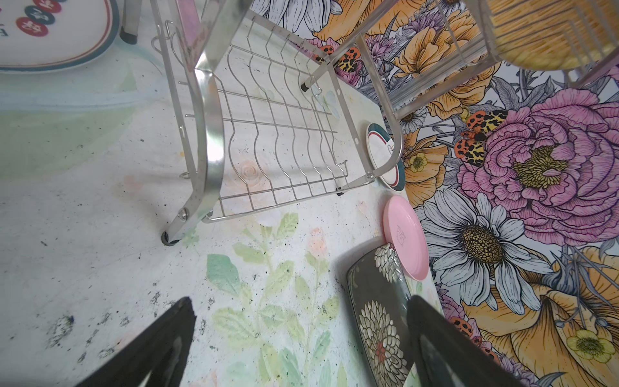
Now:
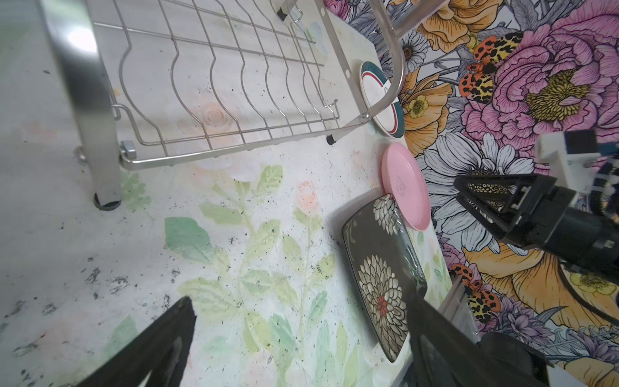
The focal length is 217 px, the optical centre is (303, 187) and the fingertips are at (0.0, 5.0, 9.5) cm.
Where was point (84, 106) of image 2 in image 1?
[208, 194]
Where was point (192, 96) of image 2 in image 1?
[234, 156]
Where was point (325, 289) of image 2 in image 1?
[329, 329]
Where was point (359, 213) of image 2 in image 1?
[362, 260]
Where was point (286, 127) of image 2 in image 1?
[305, 185]
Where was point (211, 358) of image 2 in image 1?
[232, 381]
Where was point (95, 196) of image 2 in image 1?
[165, 234]
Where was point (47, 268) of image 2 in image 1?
[126, 288]
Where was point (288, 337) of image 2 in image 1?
[295, 371]
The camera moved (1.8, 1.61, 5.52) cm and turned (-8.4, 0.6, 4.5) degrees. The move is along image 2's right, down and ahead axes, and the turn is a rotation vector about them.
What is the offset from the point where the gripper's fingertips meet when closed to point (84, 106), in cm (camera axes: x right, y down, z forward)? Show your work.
Same point in image 1: (208, 194)
Lens distortion: small
Without the rotation = (208, 194) rotated by (8.4, -0.6, -4.5) degrees = (205, 170)
Parallax in x = 205 − 84 = 121 px
Pixels from centre = 205 − 303 = -98 px
Depth = (focal length × move right − pixels from centre × move ahead) ÷ parallax = (217 × 1.8 − (-98) × 5.52) ÷ 121 = (390.6 − (-540.96)) ÷ 121 = 931.56 ÷ 121 = 7.7 cm
Right of the camera ≈ -7.8 cm
Down from the camera ≈ -2.7 cm
Offset = (right, down, depth) − fingertips = (-7.8, -2.7, 7.7) − (0.0, 5.0, 9.5) = (-7.8, -7.7, -1.8) cm
If I closed now, would that point be between the fingertips? no
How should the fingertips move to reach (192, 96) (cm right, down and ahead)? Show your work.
Same point in image 1: (234, 156)
Lens distortion: small
Without the rotation = (234, 156) rotated by (8.4, -0.6, -4.5) degrees = (226, 128)
Parallax in x = 226 − 192 = 34 px
Pixels from centre = 226 − 303 = -77 px
Depth = (focal length × move right − pixels from centre × move ahead) ÷ parallax = (217 × 1.8 − (-77) × 5.52) ÷ 34 = (390.6 − (-425.04)) ÷ 34 = 815.64 ÷ 34 = 24.0 cm
Right of the camera ≈ -12.2 cm
Down from the camera ≈ -9.3 cm
Offset = (right, down, depth) − fingertips = (-12.2, -9.3, 24.0) − (0.0, 5.0, 9.5) = (-12.2, -14.3, 14.5) cm
If I closed now, would that point be between the fingertips? no
